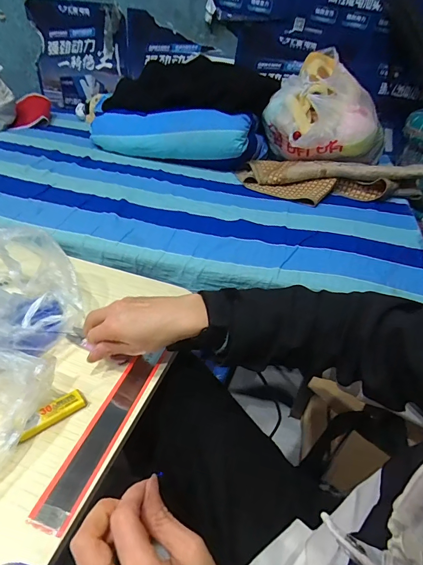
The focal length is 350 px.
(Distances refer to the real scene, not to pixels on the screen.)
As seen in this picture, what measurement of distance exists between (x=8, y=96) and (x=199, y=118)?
0.678 meters

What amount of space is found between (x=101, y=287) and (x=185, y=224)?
297 mm

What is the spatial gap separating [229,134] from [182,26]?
0.569 metres

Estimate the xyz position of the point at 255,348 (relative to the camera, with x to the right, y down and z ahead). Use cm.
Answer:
(5.0, 7.5, 40.2)

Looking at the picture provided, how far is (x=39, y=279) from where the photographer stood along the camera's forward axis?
50.5cm

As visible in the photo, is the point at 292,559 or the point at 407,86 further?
the point at 407,86

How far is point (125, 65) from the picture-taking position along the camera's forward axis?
52.45 inches

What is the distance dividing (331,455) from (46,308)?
0.511 meters

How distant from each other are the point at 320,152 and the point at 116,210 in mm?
629

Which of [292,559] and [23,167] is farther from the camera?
[23,167]

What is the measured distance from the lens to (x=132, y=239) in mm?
745

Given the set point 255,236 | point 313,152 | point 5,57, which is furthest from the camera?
point 5,57

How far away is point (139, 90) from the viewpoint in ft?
4.426

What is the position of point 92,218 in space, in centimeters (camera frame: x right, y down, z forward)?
(-26.5, -14.3, 78.8)

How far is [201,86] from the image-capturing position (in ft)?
3.984

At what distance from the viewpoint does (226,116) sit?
3.249 ft

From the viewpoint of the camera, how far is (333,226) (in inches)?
32.39

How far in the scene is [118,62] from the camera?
1347mm

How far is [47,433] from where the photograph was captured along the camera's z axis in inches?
13.99

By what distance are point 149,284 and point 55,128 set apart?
100.5 cm

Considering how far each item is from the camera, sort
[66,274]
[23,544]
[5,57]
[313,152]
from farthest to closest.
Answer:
1. [5,57]
2. [313,152]
3. [66,274]
4. [23,544]

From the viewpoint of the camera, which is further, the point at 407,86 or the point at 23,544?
the point at 407,86

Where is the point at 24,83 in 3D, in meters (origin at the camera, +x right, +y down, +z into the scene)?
(-0.809, -0.861, 1.530)
